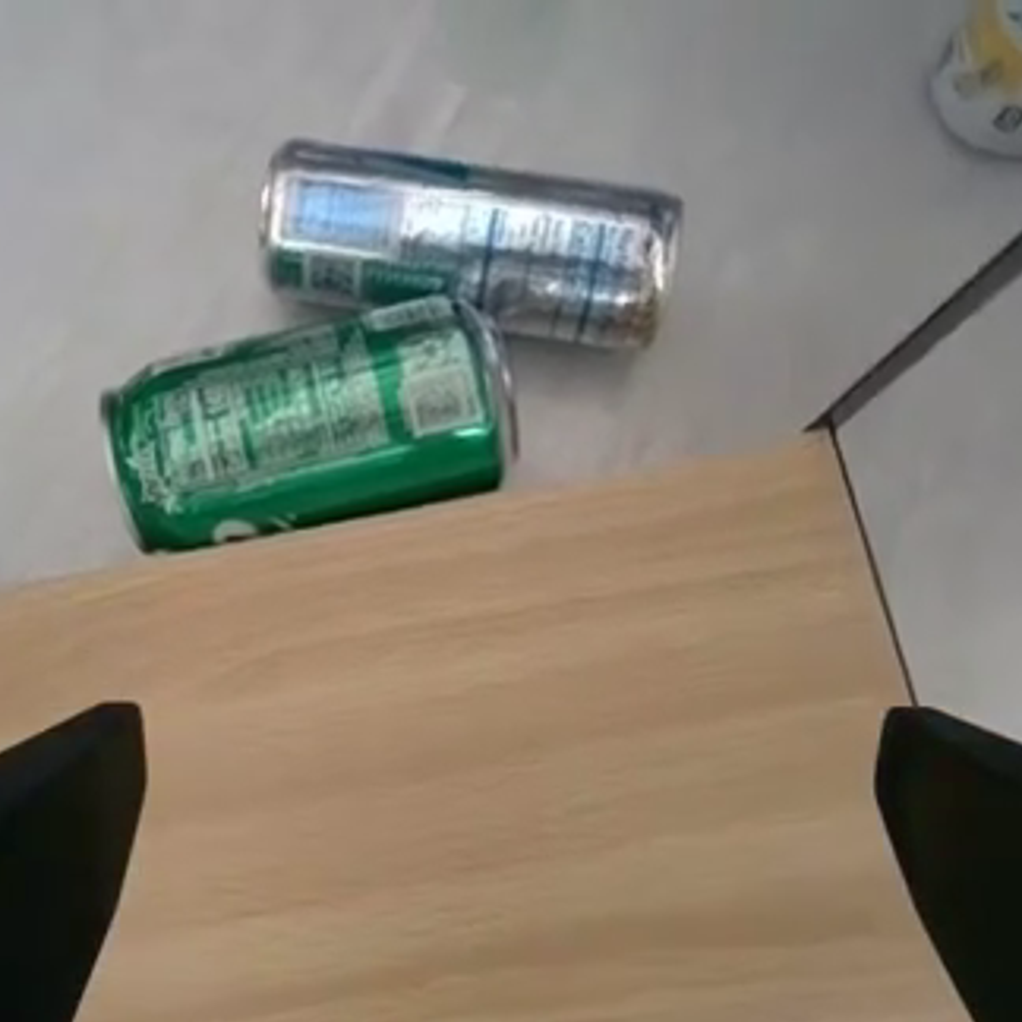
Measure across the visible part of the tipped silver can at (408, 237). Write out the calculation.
Real size ≈ 13.4 cm
Opposite edges: (266, 216), (671, 276)
Apparent size = √((671 - 266)² + (276 - 216)²) = 409 px
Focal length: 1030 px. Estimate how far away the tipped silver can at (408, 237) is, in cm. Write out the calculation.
Distance from the camera = focal length · real size / apparent size = 1030 · 13.4 / 409 = 33.7 cm
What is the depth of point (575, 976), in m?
0.281
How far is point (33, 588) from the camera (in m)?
0.312
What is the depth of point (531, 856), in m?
0.289
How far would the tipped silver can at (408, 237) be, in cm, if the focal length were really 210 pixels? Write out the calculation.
Distance from the camera = focal length · real size / apparent size = 210 · 13.4 / 409 = 6.9 cm
